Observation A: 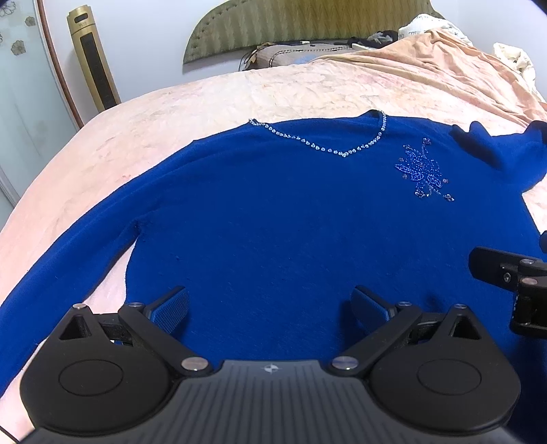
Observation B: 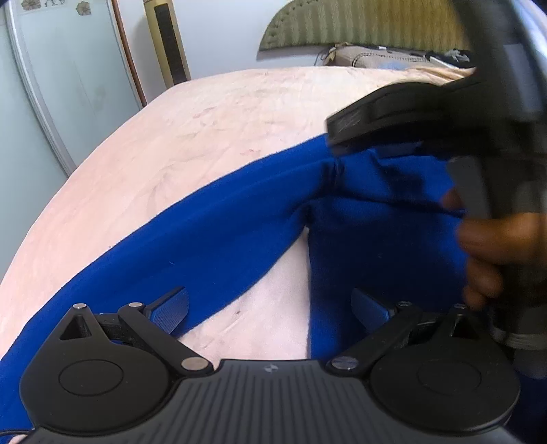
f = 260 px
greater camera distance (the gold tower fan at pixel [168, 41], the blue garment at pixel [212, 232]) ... gold tower fan
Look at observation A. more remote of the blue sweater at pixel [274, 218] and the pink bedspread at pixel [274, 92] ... pink bedspread
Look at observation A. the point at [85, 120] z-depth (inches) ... 47.7
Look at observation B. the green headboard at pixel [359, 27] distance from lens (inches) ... 42.0
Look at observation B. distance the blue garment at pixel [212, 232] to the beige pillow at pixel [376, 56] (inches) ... 45.1
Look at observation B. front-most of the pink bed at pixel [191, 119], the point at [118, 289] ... point at [118, 289]
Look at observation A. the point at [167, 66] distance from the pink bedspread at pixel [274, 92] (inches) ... 44.4
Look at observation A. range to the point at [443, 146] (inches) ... 11.0
